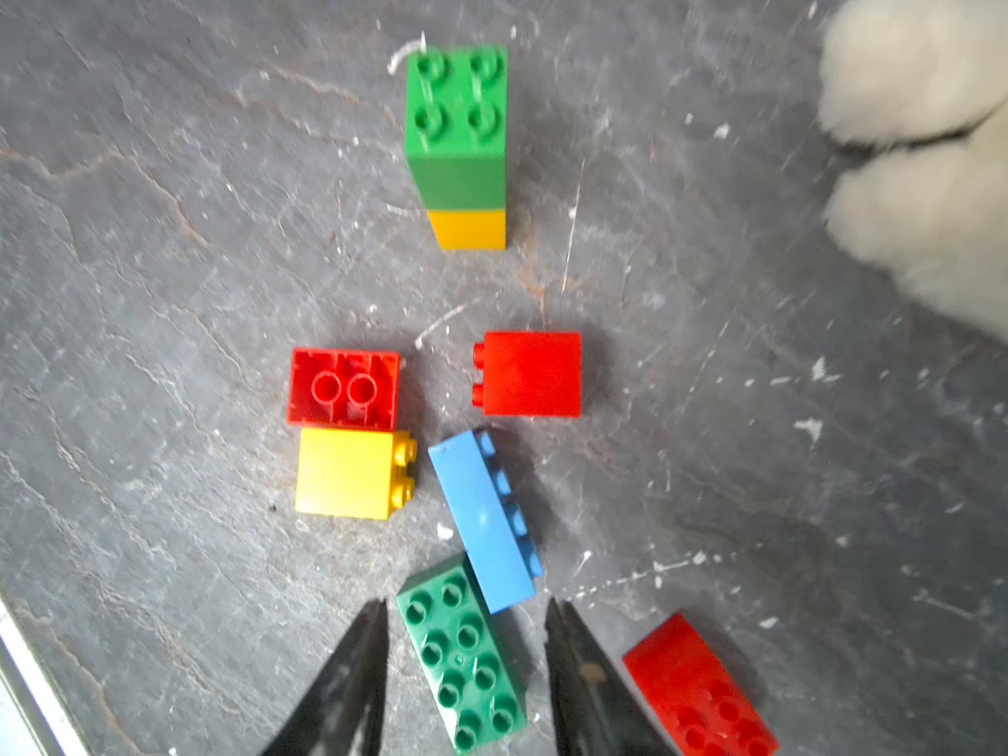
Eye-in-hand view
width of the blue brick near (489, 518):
26 mm
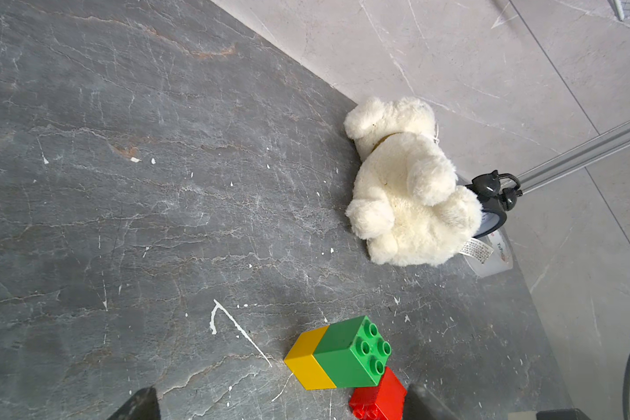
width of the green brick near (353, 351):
48 mm
